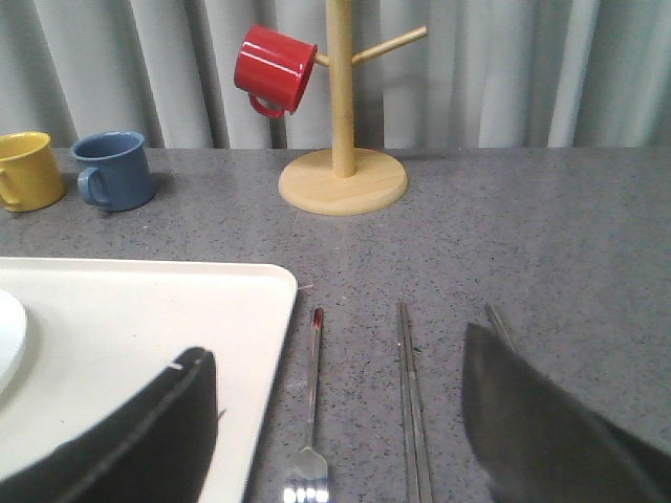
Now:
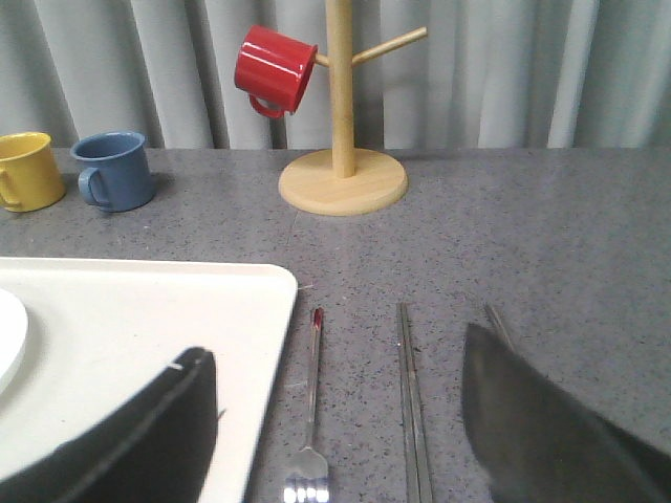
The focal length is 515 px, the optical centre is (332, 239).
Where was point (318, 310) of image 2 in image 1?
[318, 310]
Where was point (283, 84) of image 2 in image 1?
[283, 83]
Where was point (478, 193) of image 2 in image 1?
[478, 192]
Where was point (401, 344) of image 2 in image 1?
[401, 344]
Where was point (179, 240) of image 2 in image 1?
[179, 240]
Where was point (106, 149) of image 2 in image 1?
[105, 149]
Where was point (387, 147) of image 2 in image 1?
[387, 146]
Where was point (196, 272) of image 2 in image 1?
[196, 272]
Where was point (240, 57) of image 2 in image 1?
[240, 56]
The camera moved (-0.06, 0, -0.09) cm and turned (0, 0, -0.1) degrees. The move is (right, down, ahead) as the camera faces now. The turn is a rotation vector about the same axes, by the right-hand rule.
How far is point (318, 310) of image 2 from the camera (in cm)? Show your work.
In image 1: (318, 310)
Lens distortion: small
Without the rotation = (318, 310) rotated by (0, 0, 0.1) degrees = (318, 310)
Disparity in x = 318 - 318 = 0 px, too small to triangulate
Depth ≈ 41.7 cm
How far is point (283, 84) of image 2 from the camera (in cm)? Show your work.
In image 1: (283, 83)
Lens distortion: small
Without the rotation = (283, 83) rotated by (0, 0, 0.1) degrees = (283, 83)
Disparity in y = 83 - 84 = -1 px, too small to triangulate
Depth ≈ 50.6 cm
